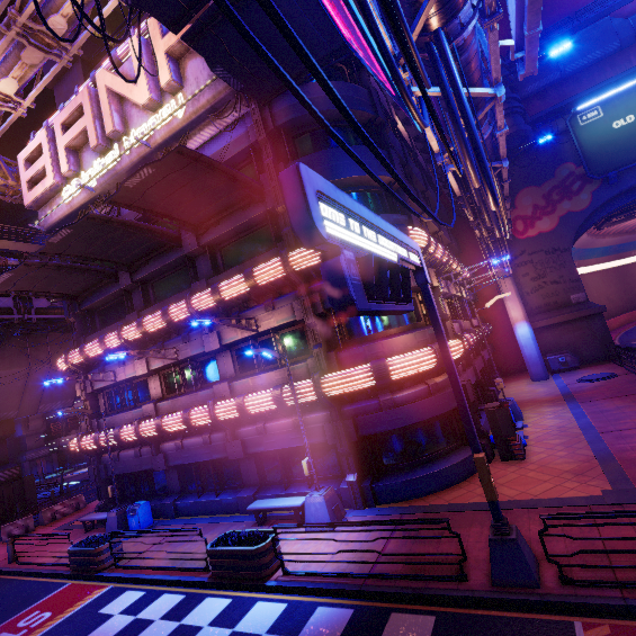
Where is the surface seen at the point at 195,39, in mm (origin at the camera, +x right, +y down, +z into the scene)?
(-3714, -8465, 10755)

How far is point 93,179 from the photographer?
18.5m

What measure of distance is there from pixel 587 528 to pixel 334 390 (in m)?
7.38

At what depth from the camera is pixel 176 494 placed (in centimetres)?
1802

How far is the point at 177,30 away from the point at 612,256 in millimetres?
58110

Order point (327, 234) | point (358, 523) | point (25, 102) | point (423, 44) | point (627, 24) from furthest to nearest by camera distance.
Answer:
point (627, 24)
point (25, 102)
point (358, 523)
point (423, 44)
point (327, 234)

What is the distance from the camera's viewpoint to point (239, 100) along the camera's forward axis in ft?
48.1

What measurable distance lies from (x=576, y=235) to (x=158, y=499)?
3522cm

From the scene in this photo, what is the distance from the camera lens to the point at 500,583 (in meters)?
7.23

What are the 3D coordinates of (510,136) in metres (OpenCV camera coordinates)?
(14.02, -13.21, 25.40)

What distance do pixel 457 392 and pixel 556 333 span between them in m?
25.1

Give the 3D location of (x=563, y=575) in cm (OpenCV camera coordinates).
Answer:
(460, 481, 680)

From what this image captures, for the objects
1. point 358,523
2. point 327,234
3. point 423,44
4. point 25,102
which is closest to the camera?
point 327,234

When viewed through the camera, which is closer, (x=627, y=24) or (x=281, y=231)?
(x=281, y=231)

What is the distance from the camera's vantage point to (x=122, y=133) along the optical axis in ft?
56.0

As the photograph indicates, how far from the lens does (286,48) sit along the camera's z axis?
12000 mm

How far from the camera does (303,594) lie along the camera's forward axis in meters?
9.14

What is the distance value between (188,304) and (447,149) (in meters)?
14.4

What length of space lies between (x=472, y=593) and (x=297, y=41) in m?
9.39

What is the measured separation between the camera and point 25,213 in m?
59.6

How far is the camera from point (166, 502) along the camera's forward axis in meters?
17.6

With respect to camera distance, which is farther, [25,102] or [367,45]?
[25,102]

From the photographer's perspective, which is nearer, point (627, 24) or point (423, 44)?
point (423, 44)
